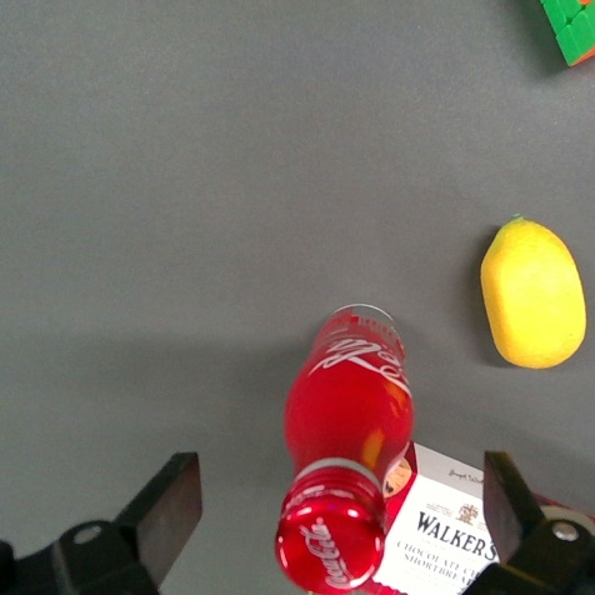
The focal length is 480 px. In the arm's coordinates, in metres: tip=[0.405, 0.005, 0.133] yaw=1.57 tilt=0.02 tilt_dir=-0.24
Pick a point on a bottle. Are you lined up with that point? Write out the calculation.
Bottle: pixel (349, 414)
Spot straight below the gripper: (336, 460)
Error right in the image ≈ 0.004 m
Error up in the image ≈ 0.015 m
Image right, in the arm's axes = (cos(yaw), sin(yaw)) = (cos(1.57), sin(1.57)) = (0.001, 1.000)
Image up, in the arm's axes = (-sin(yaw), cos(yaw)) = (-1.000, 0.001)
Move = error right × image right + error up × image up = 0.004 × (0.001, 1.000) + 0.015 × (-1.000, 0.001) = (-0.015, 0.004) m
Target = tip + move = (0.405, 0.005) + (-0.015, 0.004) = (0.390, 0.009) m
Length of the move = √((-0.015)² + 0.004²) = 0.016 m
Lined up (within 0.02 m)? 0.016 < 0.02, so yes
